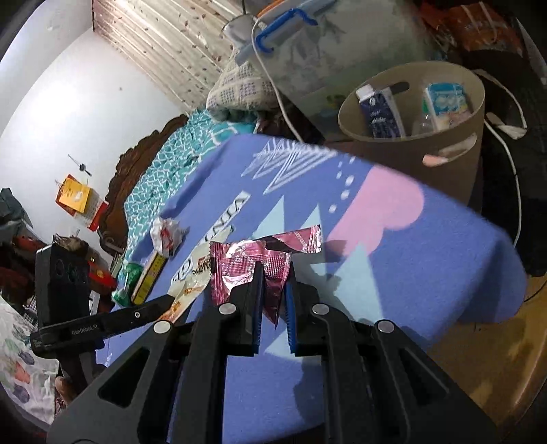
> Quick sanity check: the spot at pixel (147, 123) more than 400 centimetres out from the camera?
no
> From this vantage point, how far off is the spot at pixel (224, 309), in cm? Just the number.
7.9
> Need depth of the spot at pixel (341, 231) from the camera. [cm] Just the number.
13.1
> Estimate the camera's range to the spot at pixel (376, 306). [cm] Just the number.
8.9
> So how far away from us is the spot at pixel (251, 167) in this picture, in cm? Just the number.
32.8
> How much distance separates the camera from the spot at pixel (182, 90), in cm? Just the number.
186.8
